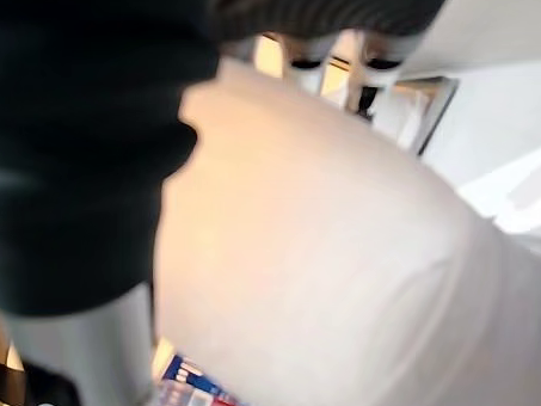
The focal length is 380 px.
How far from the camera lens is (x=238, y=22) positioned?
3.02 inches

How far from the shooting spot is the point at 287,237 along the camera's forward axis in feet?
0.270

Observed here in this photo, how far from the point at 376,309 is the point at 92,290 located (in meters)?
0.058

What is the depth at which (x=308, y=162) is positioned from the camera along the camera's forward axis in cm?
8.4

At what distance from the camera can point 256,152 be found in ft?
0.277

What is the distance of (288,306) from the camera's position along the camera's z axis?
82 mm

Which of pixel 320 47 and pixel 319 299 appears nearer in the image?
pixel 319 299

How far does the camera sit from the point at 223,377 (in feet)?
0.302

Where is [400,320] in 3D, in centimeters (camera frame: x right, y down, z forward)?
(2.8, 2.6, 8.1)

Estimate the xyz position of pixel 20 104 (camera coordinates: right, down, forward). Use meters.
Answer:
(-0.029, -0.011, 0.043)

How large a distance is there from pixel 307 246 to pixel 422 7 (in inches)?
2.24

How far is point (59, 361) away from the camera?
0.061m

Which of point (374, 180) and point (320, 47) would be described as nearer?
point (374, 180)

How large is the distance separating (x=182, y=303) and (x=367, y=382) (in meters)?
0.046

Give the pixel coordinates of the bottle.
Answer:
[358,301]

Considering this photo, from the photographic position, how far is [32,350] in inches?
2.38

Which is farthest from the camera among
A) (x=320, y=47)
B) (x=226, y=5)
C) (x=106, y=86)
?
(x=320, y=47)

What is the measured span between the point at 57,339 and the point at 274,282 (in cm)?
4.3
